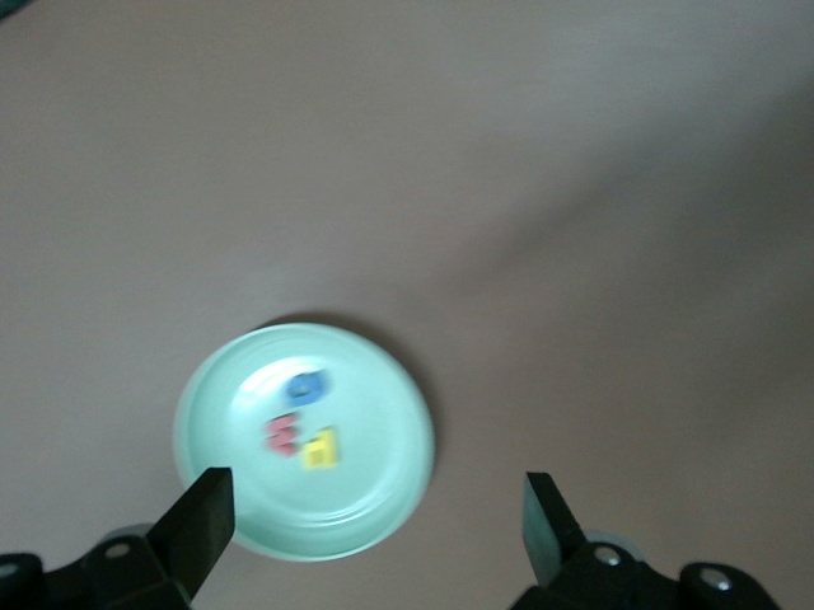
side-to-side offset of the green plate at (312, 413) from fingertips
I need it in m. left by 0.07
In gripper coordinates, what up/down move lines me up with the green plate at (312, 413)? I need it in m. down by 0.04
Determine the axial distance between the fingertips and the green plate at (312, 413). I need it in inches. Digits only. 9
